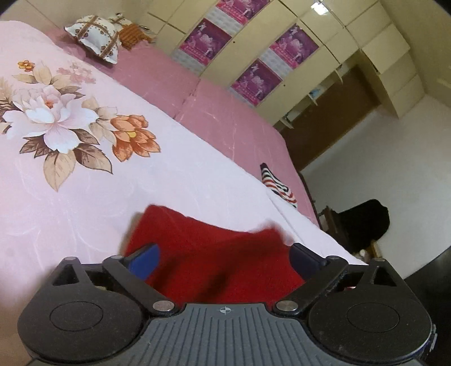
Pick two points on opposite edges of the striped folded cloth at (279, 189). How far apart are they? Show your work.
Physical size ≈ 27.9 cm
Edges: (260, 169), (297, 207)
Apparent size = sqrt((297 - 260)^2 + (207 - 169)^2) = 53 px
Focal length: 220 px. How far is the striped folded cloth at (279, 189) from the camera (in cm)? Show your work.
Distance = focal length * physical size / apparent size = 220 * 27.9 / 53 = 115.8 cm
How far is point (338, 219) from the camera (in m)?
2.347
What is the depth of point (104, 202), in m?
0.156
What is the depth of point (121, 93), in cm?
24.8
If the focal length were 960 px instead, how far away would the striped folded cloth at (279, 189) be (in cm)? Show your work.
Distance = focal length * physical size / apparent size = 960 * 27.9 / 53 = 505.4 cm
